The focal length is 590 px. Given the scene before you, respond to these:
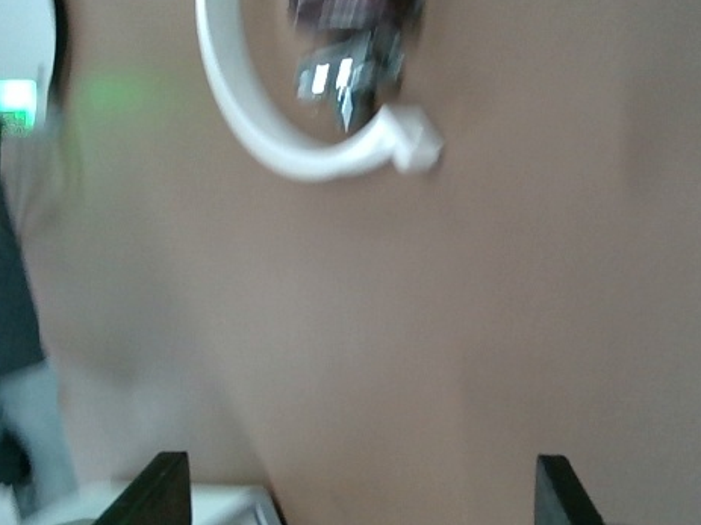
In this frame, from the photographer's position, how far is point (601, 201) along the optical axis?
234 mm

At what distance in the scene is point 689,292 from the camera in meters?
0.219

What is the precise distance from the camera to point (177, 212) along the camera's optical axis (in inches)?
18.00

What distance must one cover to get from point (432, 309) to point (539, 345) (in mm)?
62

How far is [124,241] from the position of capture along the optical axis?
1.733 feet

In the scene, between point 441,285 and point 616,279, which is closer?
point 616,279

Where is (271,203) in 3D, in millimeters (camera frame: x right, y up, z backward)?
(-49, 37, -378)

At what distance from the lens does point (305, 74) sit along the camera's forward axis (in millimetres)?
308

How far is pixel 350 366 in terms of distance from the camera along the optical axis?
0.369 metres

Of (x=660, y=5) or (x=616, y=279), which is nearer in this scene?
(x=660, y=5)

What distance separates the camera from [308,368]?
0.400 m

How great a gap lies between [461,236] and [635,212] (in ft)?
0.279

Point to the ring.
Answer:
[252,123]

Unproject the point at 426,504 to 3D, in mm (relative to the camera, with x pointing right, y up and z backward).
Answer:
(47, -149, -356)

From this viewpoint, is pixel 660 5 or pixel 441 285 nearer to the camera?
pixel 660 5

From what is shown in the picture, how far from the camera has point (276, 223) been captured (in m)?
0.381

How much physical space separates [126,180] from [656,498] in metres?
0.441

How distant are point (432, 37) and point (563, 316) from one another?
142 millimetres
